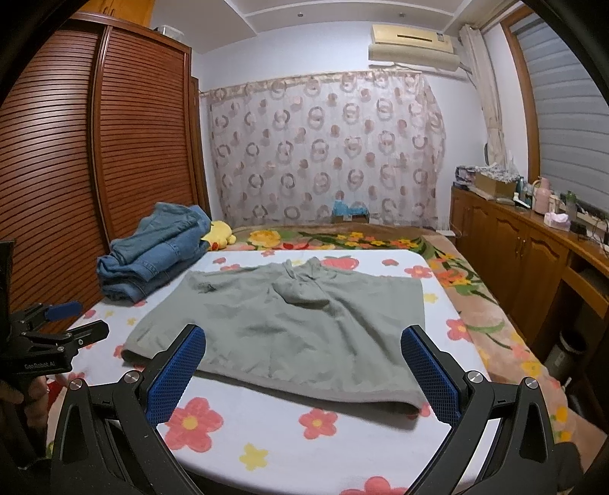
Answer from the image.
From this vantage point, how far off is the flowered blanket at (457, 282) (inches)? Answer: 29.1in
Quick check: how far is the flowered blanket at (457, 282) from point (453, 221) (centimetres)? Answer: 141.5cm
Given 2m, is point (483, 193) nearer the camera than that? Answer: yes
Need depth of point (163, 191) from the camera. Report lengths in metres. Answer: 1.146m
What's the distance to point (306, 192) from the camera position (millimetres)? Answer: 2114mm
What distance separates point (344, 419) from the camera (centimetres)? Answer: 17.4cm
